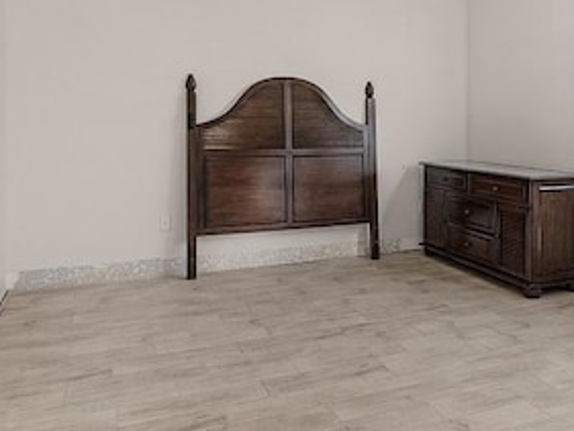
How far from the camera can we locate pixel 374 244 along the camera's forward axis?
4993 mm

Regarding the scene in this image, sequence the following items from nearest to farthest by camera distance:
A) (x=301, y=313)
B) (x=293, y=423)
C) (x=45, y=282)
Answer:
(x=293, y=423), (x=301, y=313), (x=45, y=282)

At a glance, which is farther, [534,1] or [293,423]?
[534,1]

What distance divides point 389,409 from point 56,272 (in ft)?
9.22

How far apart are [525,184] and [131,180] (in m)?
2.83

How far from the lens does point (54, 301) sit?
4.11 metres

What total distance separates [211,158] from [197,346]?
167cm

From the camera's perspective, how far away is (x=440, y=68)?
523cm

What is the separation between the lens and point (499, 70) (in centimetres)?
486

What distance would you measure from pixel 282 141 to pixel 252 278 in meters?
1.08

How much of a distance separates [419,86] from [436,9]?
0.74m

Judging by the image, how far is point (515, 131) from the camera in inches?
186

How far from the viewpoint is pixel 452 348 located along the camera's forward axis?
3.12m

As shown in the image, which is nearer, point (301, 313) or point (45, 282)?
point (301, 313)

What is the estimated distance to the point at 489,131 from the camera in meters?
5.06

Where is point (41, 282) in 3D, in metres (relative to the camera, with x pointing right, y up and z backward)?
(-1.66, -0.43, -4.40)

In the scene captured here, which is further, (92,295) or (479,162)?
(479,162)

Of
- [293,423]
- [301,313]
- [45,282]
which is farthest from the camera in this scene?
[45,282]

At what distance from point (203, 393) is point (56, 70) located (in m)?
2.65

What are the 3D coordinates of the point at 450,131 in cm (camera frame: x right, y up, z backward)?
(154, 79, -534)

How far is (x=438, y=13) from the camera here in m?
5.15

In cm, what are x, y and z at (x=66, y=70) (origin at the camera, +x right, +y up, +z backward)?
(-154, 104, -426)

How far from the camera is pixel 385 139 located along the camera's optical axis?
5.14m
